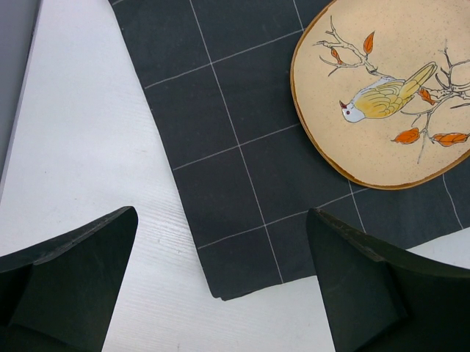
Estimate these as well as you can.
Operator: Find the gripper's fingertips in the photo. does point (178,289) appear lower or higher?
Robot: Lower.
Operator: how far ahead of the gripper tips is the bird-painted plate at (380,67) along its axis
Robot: 185 millimeters.
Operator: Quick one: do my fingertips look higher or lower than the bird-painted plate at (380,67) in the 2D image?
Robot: Lower.
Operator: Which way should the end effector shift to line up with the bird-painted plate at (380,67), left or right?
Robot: Right.
